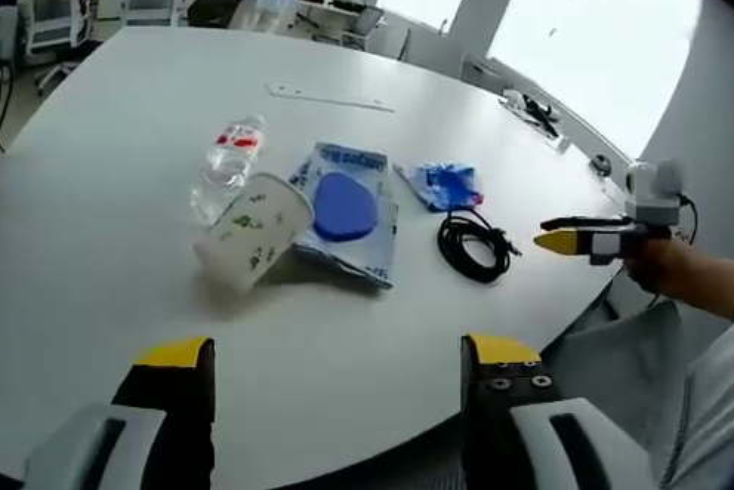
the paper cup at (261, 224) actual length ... 0.09 m
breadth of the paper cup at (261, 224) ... 0.05 m
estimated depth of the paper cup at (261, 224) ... 0.22 m
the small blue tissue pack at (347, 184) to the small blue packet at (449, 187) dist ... 0.19 m
